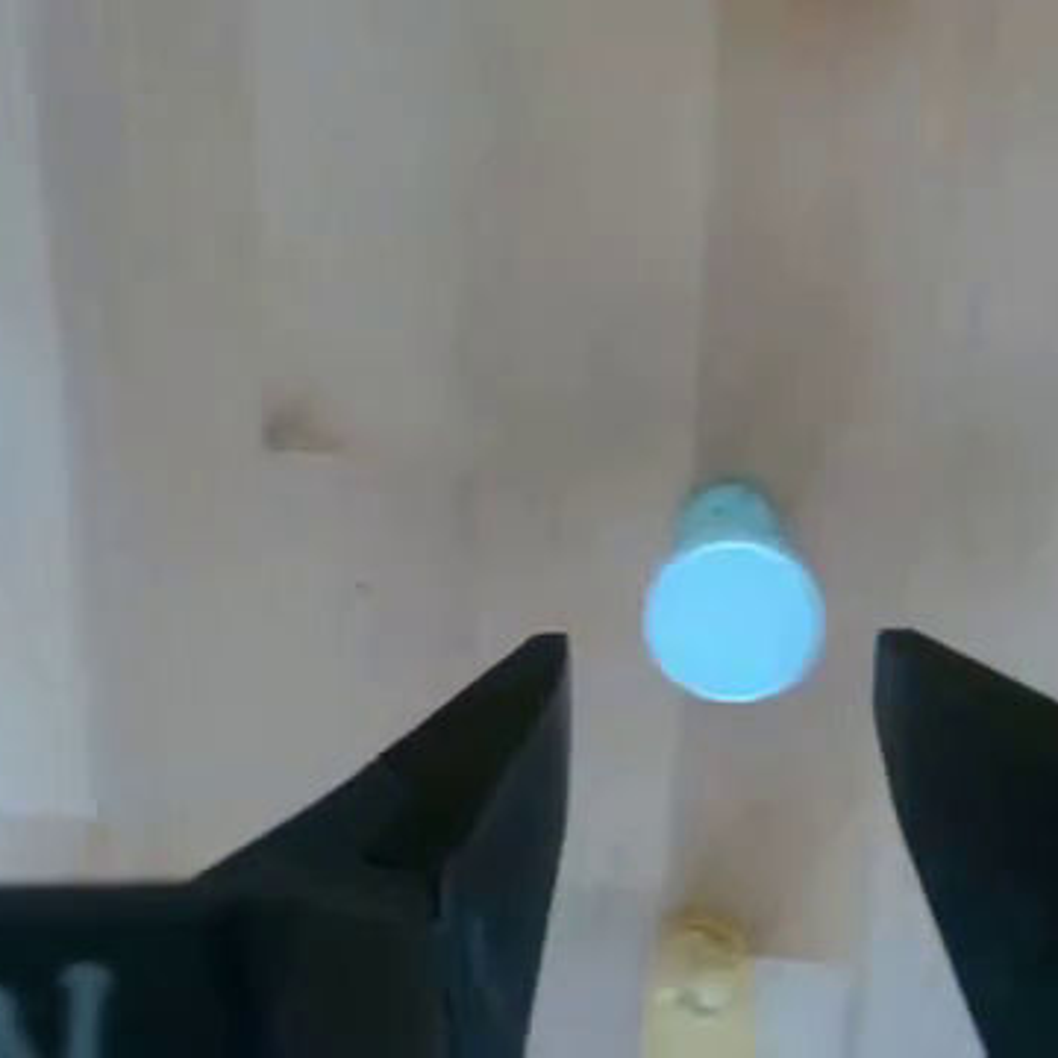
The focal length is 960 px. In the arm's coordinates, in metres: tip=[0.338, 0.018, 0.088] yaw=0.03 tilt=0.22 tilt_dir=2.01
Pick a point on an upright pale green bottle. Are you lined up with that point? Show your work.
Upright pale green bottle: at (733, 612)
Where the gripper would land: (722, 610)
Gap right in the picture ≈ 0.002 m
Gap up in the picture ≈ 0.000 m
Picture right, in the arm's axes = (cos(yaw), sin(yaw)) = (cos(0.03), sin(0.03)) = (1.000, 0.030)
Picture up, in the arm's axes = (-sin(yaw), cos(yaw)) = (-0.030, 1.000)
Move = gap right × picture right + gap up × picture up = 0.002 × (1.000, 0.030) + 0.000 × (-0.030, 1.000) = (0.002, 0.000) m
New position = tip + move = (0.338, 0.018) + (0.002, 0.000) = (0.340, 0.018) m
Length of the move = √(0.002² + 0.000²) = 0.002 m
Lined up (within 0.02 m)? 0.002 < 0.02, so yes
